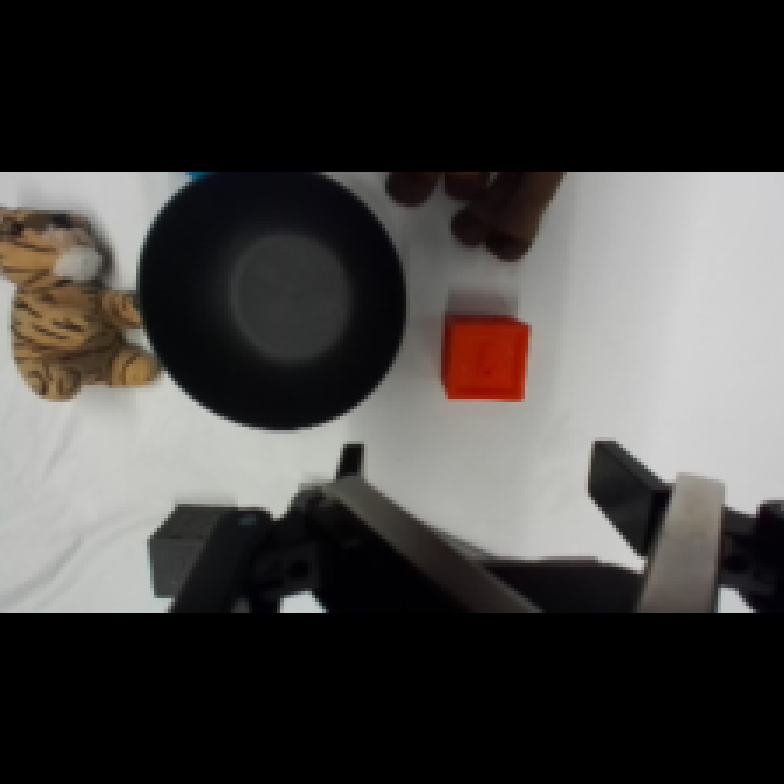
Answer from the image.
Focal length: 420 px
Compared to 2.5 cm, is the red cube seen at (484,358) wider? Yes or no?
Yes.
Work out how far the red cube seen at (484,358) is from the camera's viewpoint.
Looks like 30 cm.
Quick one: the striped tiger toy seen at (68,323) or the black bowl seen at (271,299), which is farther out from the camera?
The black bowl, by depth.
